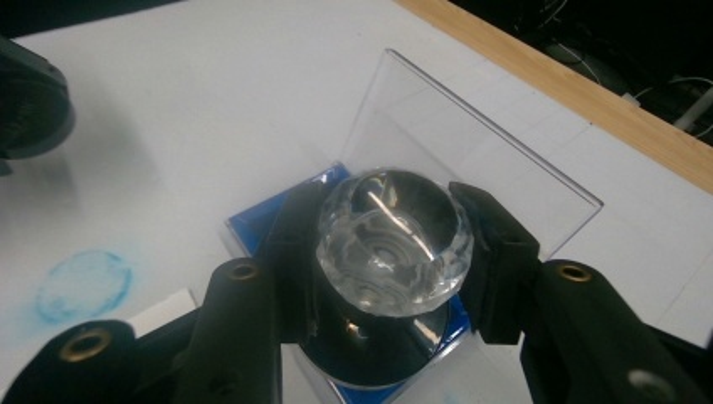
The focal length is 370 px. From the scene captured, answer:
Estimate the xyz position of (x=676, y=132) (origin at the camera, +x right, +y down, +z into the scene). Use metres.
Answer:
(0.315, -0.068, 0.356)

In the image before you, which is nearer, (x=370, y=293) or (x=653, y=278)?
(x=370, y=293)

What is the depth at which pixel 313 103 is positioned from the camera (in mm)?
318

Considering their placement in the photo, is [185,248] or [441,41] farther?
[441,41]

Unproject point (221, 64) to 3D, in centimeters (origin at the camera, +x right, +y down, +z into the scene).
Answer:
(-12.7, -12.9, 34.4)

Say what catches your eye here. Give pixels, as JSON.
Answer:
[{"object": "clear faceted stamp knob", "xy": [396, 236]}]

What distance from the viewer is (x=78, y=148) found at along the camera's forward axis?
270 mm

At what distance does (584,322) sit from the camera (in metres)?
0.057

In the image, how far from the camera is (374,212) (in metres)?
0.090

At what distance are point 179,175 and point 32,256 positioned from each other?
0.095 m

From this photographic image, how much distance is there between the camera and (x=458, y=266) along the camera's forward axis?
8.4 cm

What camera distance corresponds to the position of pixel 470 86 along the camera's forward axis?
347mm

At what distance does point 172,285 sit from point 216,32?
28.0 centimetres

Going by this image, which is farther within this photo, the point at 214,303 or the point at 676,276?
the point at 676,276

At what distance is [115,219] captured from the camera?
23.5cm

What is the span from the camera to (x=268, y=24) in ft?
1.291

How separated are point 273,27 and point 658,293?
1.324 feet

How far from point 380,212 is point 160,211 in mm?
203
